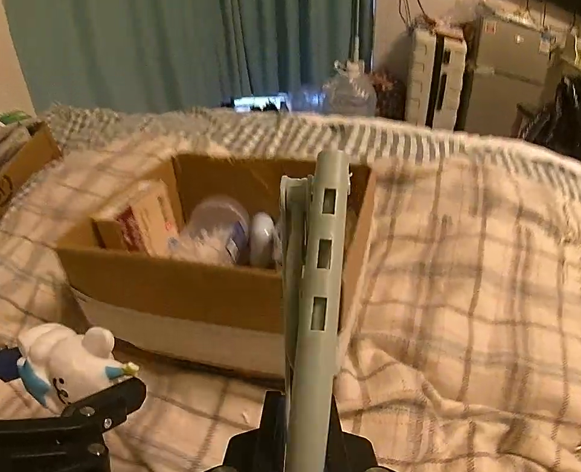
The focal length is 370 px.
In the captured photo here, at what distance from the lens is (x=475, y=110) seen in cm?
176.3

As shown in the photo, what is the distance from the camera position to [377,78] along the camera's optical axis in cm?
192.2

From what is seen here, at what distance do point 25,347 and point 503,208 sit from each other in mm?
455

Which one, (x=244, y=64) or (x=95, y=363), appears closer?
(x=95, y=363)

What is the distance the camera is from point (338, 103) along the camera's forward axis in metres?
1.731

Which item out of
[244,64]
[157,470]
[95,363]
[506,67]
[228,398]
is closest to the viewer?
[95,363]

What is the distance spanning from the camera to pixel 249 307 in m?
0.212

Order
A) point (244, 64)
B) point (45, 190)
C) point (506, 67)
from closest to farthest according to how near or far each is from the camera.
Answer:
1. point (45, 190)
2. point (506, 67)
3. point (244, 64)

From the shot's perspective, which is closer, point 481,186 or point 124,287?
point 124,287

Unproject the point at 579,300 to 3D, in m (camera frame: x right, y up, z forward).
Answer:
(0.306, -0.052, 0.304)

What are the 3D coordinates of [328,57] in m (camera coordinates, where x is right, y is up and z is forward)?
(0.235, 1.170, 2.218)

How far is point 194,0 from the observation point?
1735 millimetres

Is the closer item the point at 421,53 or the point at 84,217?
the point at 84,217

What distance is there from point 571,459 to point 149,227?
41.9 centimetres

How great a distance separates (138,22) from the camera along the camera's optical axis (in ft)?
4.391

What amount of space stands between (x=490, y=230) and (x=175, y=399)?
13.72 inches

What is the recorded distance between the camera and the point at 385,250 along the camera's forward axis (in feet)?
1.268

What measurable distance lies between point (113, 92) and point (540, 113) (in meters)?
1.644

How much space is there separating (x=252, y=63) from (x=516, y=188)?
228.2 centimetres

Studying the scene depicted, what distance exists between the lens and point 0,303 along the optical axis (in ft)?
1.036

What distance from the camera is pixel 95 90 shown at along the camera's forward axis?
1.179 m

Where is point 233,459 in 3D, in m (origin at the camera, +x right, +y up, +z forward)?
(-0.014, -0.053, 0.077)

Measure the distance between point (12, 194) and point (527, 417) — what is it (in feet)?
2.825
